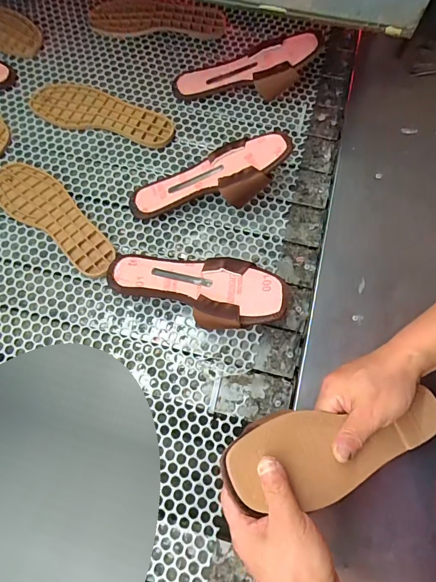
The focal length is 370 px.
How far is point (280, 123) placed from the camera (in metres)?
0.62

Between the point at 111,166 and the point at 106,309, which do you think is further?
the point at 111,166

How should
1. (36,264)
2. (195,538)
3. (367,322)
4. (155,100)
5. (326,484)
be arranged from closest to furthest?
(326,484) → (195,538) → (367,322) → (36,264) → (155,100)

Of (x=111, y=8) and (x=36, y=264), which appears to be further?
(x=111, y=8)

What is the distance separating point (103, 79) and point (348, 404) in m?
0.65

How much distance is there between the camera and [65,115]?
620mm

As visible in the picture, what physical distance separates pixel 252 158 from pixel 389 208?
0.22 metres

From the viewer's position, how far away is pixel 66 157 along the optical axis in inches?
23.78

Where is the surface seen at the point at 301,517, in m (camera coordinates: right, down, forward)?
(0.070, 0.189, 0.309)

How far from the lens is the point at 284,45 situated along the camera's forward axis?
0.62 m

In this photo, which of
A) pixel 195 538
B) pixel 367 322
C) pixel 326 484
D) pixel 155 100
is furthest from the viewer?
pixel 155 100

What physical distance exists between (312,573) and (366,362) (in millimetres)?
189

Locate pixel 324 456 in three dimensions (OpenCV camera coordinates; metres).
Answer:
(0.103, 0.159, 0.357)

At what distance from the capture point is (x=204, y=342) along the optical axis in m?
0.51

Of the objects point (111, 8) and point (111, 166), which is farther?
point (111, 8)

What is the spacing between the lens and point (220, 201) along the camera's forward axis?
57.6 cm

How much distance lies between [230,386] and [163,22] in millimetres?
660

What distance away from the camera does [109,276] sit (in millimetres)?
518

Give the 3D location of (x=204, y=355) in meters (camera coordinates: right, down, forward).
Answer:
(-0.018, 0.087, 0.504)

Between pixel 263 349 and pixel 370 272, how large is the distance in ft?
0.61

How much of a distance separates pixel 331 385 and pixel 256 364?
134mm

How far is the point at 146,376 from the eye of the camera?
0.50 meters

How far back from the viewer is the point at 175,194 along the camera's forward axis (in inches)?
22.01
